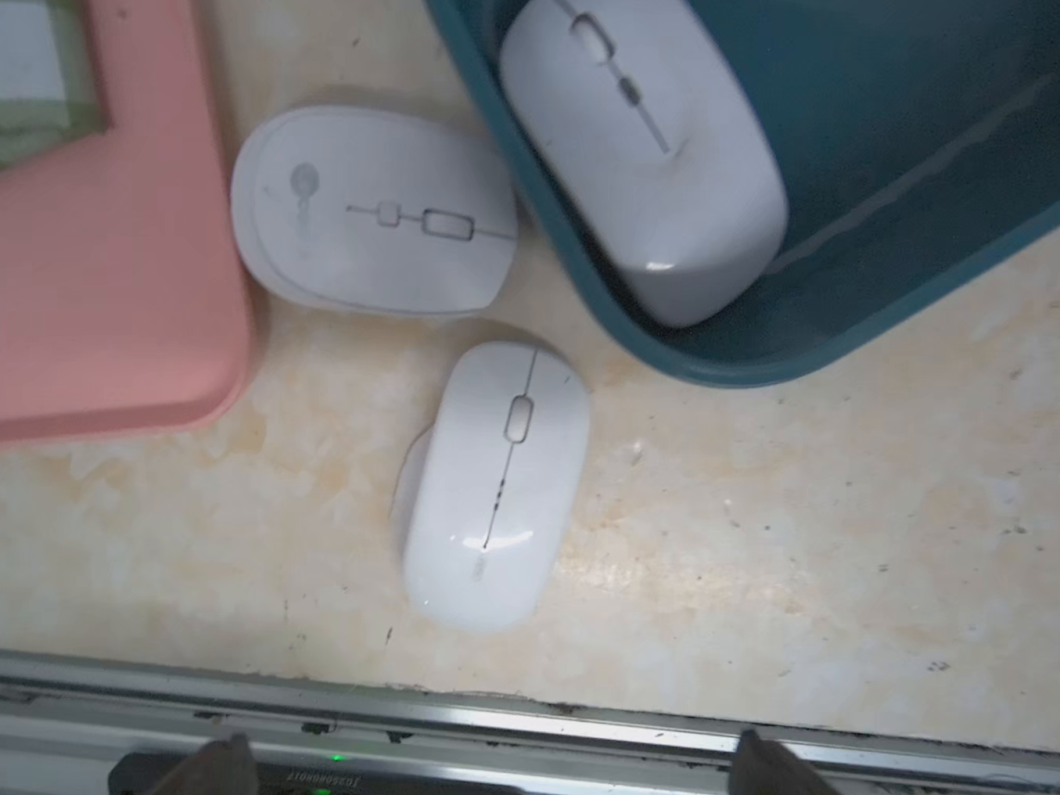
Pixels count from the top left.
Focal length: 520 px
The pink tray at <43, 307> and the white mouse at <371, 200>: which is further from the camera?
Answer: the pink tray
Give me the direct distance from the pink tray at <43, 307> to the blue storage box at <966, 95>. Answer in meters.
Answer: 0.335 meters
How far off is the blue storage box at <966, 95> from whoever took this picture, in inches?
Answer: 6.9 inches
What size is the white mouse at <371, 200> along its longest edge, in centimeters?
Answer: 9.4 centimeters
